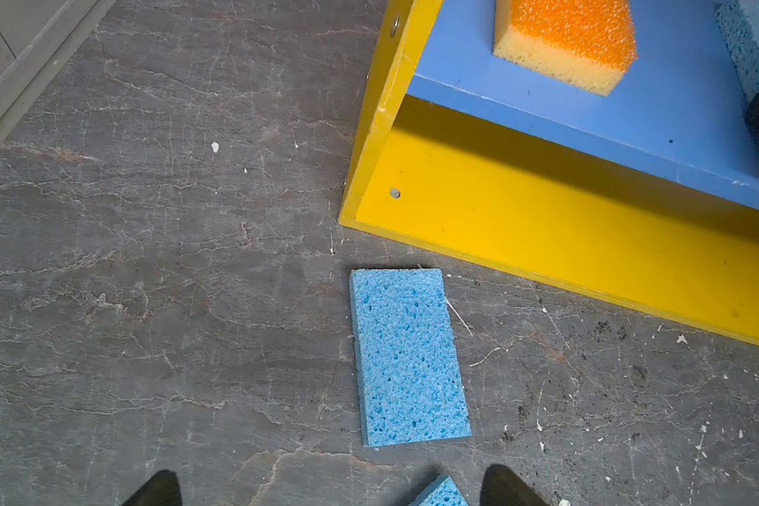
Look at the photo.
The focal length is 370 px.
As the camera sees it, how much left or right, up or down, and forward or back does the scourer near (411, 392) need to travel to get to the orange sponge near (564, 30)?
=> 0.065 m right, 0.195 m up and 0.068 m back.
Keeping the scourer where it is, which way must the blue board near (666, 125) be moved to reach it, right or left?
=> Left.
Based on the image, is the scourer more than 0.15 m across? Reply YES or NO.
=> NO.
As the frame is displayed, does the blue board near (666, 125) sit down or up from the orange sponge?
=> Down.
